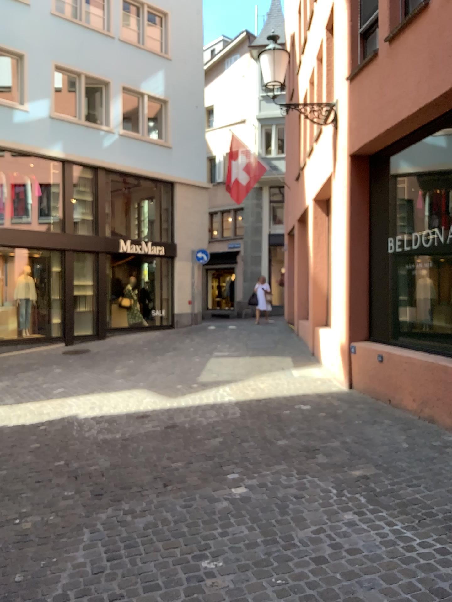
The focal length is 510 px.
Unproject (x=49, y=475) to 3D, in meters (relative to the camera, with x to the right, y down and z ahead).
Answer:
(-1.50, 1.49, 4.28)

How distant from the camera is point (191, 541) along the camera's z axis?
9.73ft

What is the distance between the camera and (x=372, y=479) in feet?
12.2

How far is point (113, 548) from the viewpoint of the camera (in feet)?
9.73

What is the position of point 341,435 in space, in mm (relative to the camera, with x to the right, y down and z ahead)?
(1093, 1299, 4828)

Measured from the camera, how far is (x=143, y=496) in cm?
369

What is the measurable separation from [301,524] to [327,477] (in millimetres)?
798

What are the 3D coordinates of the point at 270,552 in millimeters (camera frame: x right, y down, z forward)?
(240, 1388, 2766)

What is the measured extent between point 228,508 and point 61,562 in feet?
3.56

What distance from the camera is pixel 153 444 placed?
4.93 m

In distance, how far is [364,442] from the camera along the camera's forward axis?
15.0ft

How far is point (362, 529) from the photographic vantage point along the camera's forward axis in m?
2.98

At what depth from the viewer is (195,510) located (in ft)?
11.1

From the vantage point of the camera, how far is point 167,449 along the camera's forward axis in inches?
187
